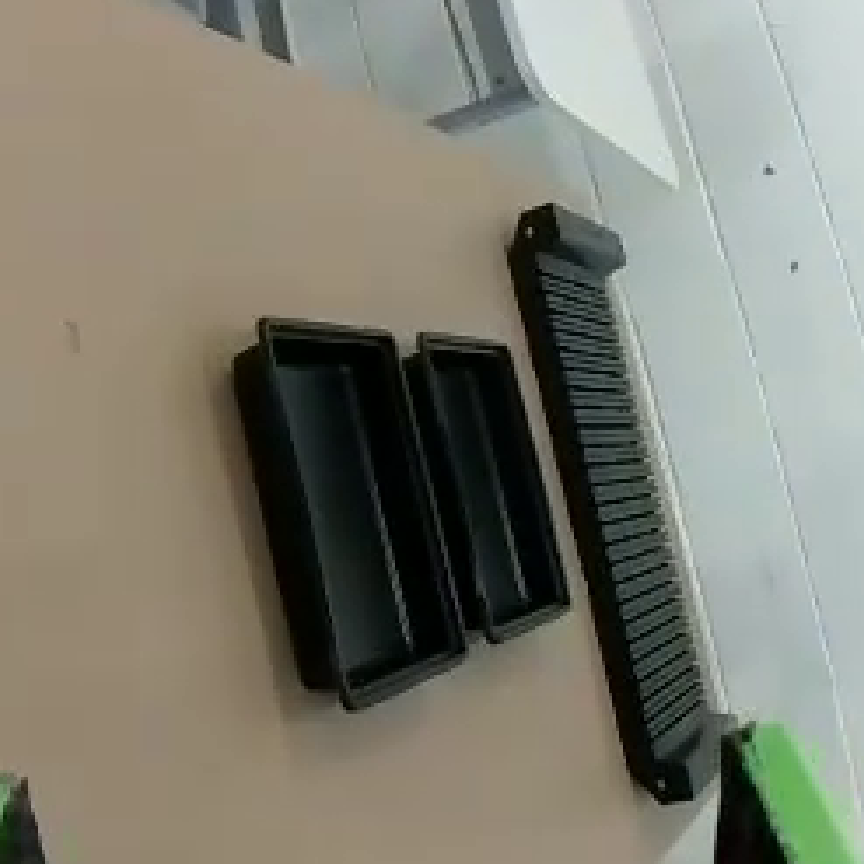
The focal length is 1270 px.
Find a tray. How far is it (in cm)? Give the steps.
Position in the image: (400, 571)
Endpoints: (305, 322), (390, 693)
Size in the image = sqrt((390 - 305)^2 + (693 - 322)^2) = 381 px
Actual size: about 18.8 cm
Depth = focal length * actual size / size in the image = 1270 * 18.8 / 381 = 62.7 cm
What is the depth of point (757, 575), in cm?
204.5
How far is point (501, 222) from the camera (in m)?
1.000
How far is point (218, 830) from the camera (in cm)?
49.8
